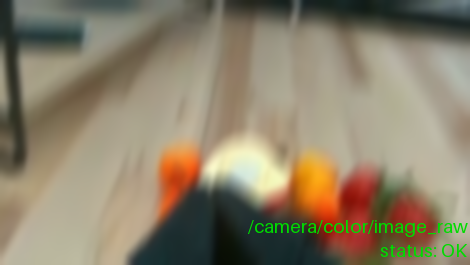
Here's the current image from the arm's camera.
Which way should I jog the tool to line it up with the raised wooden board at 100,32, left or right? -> left
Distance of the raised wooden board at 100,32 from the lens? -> roughly 17.6 in
